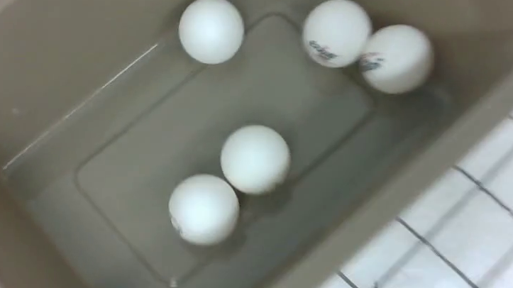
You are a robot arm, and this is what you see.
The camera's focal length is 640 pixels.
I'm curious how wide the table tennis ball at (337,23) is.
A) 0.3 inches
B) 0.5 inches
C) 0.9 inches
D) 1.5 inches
D
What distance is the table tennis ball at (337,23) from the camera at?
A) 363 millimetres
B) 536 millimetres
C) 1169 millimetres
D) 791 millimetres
A
